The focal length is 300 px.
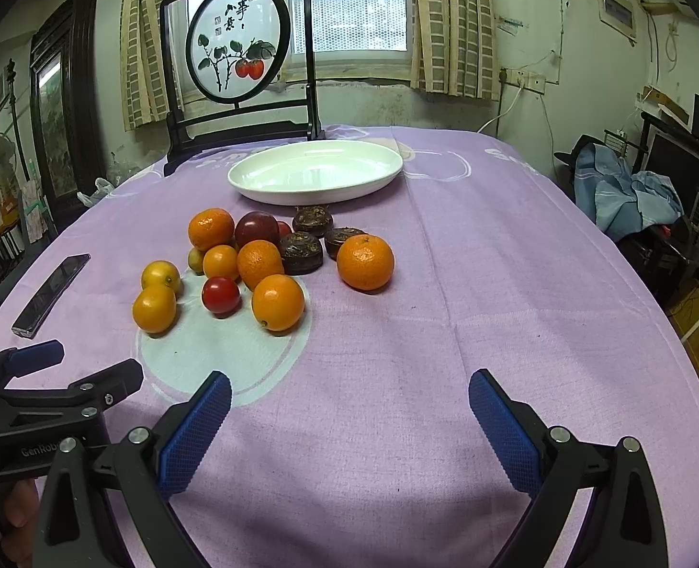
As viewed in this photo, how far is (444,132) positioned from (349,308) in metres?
0.587

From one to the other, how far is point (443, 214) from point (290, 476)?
0.993 ft

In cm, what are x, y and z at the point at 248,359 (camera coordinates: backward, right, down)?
(-18.7, -6.9, 5.1)

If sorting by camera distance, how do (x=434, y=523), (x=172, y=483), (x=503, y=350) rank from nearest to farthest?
(x=172, y=483), (x=434, y=523), (x=503, y=350)

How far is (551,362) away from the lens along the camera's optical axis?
16.8cm

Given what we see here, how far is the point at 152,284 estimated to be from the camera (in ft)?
0.688

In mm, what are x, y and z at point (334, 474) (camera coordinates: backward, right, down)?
(-129, -8, 98)

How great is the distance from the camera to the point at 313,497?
11.9cm

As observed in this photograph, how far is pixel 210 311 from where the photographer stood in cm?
21.2

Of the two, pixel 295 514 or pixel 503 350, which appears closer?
pixel 295 514

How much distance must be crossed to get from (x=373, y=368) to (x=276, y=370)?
0.204 feet

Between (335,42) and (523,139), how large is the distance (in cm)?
90.3

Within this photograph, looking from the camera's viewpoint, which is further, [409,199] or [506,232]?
[409,199]

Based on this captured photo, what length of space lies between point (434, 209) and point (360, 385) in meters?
0.243

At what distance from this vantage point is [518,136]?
3.319ft

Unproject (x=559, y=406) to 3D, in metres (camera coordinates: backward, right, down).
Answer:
(-0.142, 0.135, 0.078)

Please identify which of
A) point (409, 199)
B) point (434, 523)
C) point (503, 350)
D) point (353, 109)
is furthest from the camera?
point (353, 109)

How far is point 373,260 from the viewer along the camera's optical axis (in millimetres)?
219

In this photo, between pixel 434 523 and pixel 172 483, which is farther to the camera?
pixel 434 523

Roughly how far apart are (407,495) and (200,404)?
10.9 centimetres

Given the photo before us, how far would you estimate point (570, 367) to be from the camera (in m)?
0.162

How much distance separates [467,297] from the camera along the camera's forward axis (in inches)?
8.80

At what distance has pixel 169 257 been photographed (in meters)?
0.285
